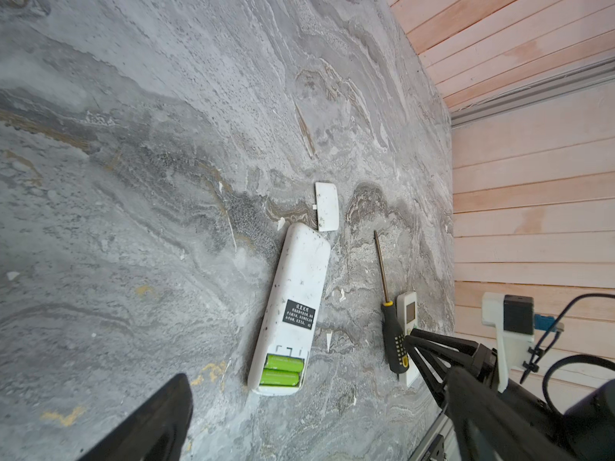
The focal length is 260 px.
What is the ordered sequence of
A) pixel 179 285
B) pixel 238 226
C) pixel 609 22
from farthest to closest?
pixel 609 22 > pixel 238 226 > pixel 179 285

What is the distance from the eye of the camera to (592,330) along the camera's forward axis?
1.773 ft

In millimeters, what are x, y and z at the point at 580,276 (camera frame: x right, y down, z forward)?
(626, 97, 560)

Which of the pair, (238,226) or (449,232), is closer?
(238,226)

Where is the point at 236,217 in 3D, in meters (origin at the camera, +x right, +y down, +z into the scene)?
(-0.054, -0.009, 0.203)

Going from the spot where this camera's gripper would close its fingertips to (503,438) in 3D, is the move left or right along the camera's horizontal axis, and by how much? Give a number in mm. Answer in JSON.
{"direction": "right", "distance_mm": 47}

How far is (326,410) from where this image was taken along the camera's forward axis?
0.27 meters

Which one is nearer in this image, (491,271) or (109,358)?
(109,358)

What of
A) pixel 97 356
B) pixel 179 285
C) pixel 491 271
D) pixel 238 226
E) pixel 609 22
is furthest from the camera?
pixel 491 271

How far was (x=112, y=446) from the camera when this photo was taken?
6.4cm

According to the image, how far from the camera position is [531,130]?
0.65m

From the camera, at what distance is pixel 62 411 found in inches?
4.98

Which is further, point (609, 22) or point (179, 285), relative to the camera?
point (609, 22)

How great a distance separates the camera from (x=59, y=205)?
13.1 centimetres

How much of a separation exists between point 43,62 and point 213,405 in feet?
0.67

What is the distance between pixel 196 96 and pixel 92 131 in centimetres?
6.8

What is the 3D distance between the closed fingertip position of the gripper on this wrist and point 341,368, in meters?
0.22

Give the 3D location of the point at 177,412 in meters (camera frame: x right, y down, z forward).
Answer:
(-0.042, 0.056, 0.085)

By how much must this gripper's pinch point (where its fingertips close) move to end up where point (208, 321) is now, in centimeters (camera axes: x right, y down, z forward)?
(-7.2, 0.6, 8.9)

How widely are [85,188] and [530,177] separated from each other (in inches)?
33.63

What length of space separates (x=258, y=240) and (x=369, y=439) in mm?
295

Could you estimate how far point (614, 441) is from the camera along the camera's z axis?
179 millimetres

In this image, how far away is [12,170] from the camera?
0.12 m

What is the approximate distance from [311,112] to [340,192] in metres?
0.09

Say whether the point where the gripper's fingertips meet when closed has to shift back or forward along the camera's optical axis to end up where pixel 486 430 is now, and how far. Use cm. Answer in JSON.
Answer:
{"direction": "back", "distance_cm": 2.4}

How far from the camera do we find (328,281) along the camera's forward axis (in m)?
0.28

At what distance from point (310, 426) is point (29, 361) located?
0.22 m
